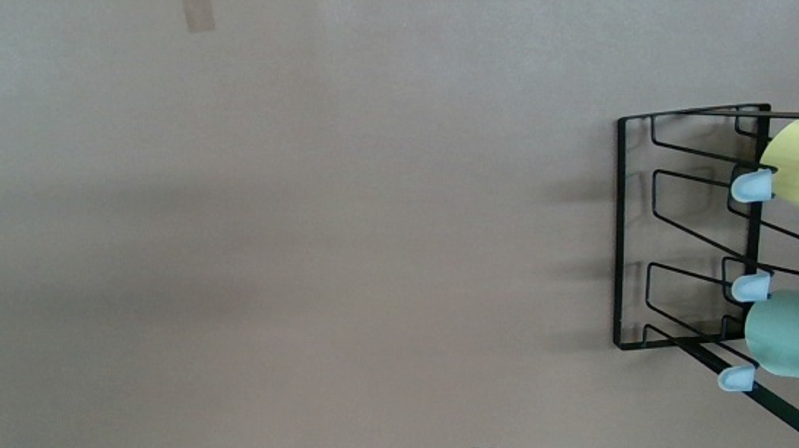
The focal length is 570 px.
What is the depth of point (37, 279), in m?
0.536
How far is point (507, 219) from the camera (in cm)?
52.4
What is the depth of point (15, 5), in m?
0.474
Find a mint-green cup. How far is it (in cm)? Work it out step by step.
Pixel: (773, 329)
Endpoints: (774, 292), (774, 374)
Size in pixels = 374 - 292 = 82 px
Real size ≈ 5.9 cm
Distance = focal length * real size / size in pixels = 570 * 5.9 / 82 = 41.0 cm
